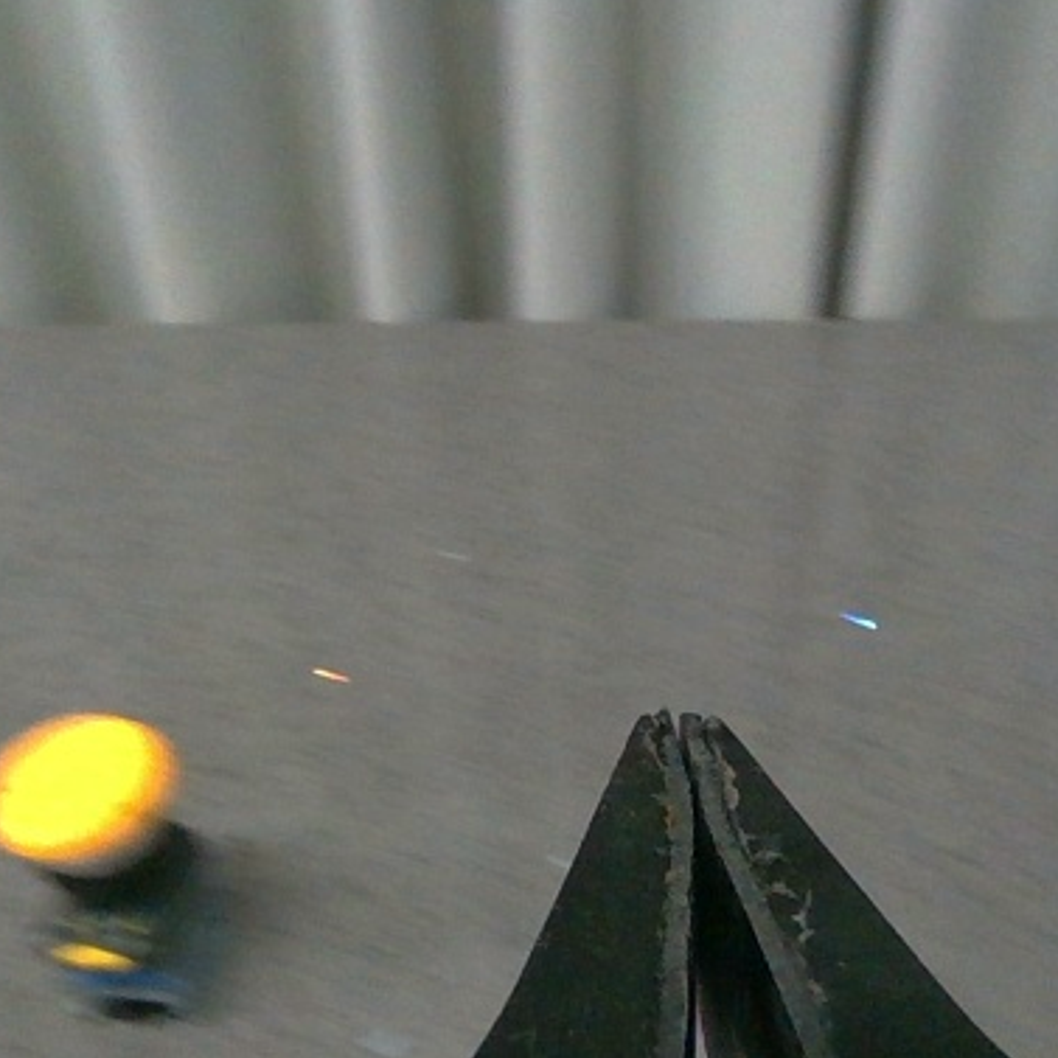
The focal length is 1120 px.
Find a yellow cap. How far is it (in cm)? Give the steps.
Position in the image: (77, 792)
Endpoints: (42, 867), (108, 714)
Size in pixels = sqrt((108 - 42)^2 + (867 - 714)^2) = 167 px
True size ≈ 3.8 cm
Distance from the camera = focal length * true size / size in pixels = 1120 * 3.8 / 167 = 25.5 cm
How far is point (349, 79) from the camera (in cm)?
53.8
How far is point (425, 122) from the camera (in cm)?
55.7
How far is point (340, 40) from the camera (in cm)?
52.8
